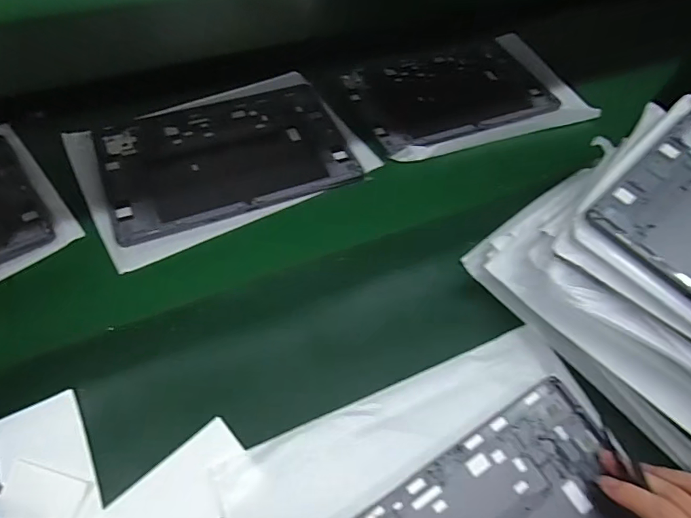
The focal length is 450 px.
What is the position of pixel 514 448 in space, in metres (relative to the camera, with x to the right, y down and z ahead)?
(0.127, 0.143, 0.344)

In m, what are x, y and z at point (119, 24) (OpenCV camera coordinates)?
(-0.332, -0.345, 0.668)

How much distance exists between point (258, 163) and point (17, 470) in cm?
33.8

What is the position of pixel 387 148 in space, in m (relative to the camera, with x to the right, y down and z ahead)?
(0.048, -0.125, 0.513)

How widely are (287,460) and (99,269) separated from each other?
23.7 cm

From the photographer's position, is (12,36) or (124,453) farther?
(12,36)

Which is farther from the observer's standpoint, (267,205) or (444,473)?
(267,205)

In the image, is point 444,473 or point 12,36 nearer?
point 444,473

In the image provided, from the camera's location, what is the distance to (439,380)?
1.208ft

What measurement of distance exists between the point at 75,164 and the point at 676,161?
555 millimetres

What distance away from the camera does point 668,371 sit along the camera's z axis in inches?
13.10

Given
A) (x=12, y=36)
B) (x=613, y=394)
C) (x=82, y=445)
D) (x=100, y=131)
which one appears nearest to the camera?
(x=82, y=445)

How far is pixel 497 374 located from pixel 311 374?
0.538 feet

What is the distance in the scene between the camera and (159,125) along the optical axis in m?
0.51

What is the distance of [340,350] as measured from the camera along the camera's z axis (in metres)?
0.43

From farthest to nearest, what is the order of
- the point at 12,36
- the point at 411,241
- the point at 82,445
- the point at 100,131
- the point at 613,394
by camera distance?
the point at 12,36, the point at 100,131, the point at 411,241, the point at 613,394, the point at 82,445

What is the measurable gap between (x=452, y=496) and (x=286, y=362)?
17.7 cm

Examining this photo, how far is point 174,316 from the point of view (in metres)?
0.38

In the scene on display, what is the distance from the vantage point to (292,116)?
0.54 metres

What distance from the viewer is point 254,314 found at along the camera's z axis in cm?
41.4

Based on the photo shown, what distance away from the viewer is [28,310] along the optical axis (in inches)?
14.95

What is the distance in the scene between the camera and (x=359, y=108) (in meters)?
0.55

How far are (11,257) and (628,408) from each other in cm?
54.1
